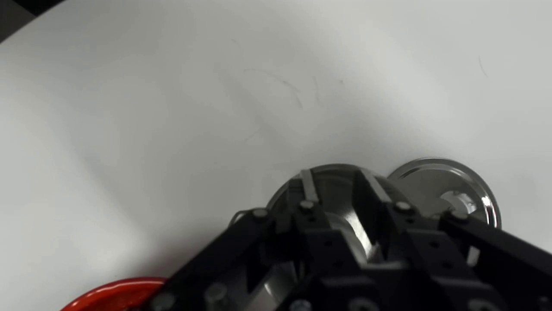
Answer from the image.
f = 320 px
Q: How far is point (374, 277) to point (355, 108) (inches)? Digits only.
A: 7.2
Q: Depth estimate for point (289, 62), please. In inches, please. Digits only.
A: 10.1
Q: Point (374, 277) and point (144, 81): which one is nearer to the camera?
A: point (374, 277)
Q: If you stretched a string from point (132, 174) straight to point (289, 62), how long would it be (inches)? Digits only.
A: 6.1
